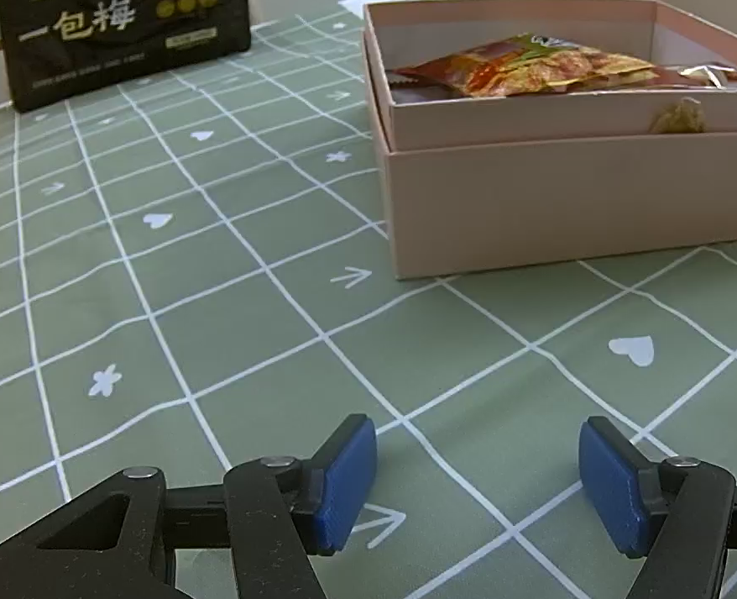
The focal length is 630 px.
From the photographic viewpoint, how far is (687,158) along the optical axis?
0.677ft

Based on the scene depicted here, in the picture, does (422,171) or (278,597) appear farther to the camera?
(422,171)

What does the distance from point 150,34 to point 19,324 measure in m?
0.368

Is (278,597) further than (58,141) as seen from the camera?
No

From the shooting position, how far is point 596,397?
174mm

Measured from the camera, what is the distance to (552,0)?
34.1cm

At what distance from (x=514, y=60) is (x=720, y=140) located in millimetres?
93

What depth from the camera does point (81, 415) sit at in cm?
18.9

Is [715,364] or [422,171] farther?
[422,171]

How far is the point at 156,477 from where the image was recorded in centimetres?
9.5

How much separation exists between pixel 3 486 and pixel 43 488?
0.053 feet

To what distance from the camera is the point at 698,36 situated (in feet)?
0.991

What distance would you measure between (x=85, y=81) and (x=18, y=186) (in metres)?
0.198

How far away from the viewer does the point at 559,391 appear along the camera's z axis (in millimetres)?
178

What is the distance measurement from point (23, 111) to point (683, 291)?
1.781 ft

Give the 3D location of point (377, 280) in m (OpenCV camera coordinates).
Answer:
(0.003, -0.007, 0.233)

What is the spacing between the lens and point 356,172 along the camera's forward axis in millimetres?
307

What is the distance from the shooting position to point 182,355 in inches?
8.24

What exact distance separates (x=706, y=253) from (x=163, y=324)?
0.212m

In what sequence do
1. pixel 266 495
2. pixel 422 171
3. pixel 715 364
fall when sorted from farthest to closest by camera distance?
pixel 422 171, pixel 715 364, pixel 266 495

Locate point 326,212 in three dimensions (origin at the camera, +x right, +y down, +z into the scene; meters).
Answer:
(-0.019, -0.038, 0.278)

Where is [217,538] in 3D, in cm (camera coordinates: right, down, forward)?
(-2.5, 3.8, 9.4)

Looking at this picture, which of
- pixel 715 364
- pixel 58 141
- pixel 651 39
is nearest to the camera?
pixel 715 364
